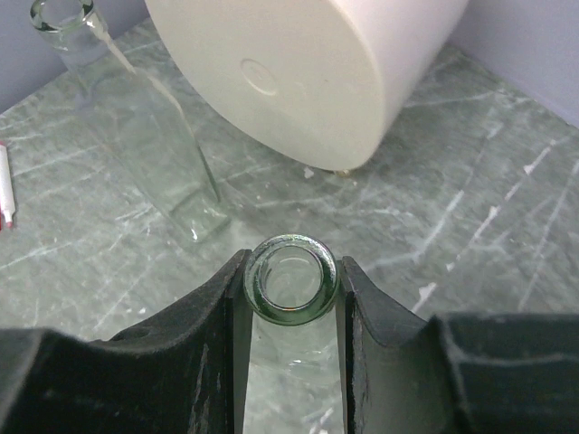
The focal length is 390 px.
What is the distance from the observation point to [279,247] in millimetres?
129

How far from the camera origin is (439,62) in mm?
493

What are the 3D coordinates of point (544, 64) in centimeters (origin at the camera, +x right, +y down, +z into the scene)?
(29.6, -17.7, 43.4)

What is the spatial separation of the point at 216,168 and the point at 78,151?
0.163 m

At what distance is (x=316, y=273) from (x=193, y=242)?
307 millimetres

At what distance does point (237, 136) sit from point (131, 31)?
0.227 metres

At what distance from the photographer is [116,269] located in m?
0.407

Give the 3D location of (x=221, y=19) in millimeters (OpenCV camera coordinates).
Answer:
(-50, -145, 290)

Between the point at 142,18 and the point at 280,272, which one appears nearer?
the point at 280,272

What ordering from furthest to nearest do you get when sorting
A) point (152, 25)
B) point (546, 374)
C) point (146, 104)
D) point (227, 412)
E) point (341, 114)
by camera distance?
1. point (152, 25)
2. point (341, 114)
3. point (146, 104)
4. point (227, 412)
5. point (546, 374)

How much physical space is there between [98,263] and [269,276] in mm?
340

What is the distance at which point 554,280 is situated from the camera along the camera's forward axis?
0.382 metres

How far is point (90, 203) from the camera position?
0.437 metres

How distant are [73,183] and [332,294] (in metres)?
0.414

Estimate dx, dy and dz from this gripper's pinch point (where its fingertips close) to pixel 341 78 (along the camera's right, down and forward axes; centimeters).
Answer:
(3.2, -11.3, 11.8)

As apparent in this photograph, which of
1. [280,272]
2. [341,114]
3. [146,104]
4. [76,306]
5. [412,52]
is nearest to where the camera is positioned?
[280,272]

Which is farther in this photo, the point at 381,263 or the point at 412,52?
the point at 381,263

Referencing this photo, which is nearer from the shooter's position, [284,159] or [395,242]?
[395,242]

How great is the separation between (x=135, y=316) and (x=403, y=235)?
0.921 feet

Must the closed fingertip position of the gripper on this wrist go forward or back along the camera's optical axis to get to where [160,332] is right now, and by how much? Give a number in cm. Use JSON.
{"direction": "back", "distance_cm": 7.2}

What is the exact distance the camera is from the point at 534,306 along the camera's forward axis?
1.223 feet

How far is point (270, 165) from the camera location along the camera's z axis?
0.446 meters

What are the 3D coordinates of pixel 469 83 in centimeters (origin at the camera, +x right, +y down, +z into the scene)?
(22.6, -16.8, 47.9)

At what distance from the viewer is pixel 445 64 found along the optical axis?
492 mm

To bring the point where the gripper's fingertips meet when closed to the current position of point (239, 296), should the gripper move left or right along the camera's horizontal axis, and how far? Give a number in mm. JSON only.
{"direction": "left", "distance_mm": 18}

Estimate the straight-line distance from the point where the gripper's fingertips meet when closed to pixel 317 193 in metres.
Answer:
0.285

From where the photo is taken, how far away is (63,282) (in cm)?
40.5
